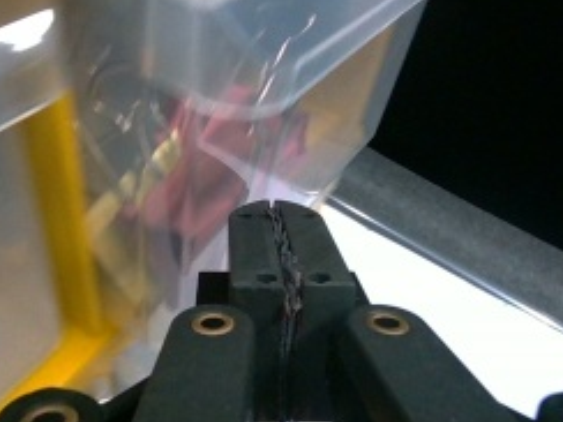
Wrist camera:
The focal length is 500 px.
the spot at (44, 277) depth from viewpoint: 4 inches.
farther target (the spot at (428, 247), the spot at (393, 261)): The spot at (428, 247).
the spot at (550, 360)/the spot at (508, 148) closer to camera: The spot at (550, 360).
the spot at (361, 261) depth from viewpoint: 17 inches.
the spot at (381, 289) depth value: 16 inches.
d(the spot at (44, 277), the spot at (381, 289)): 14 inches.
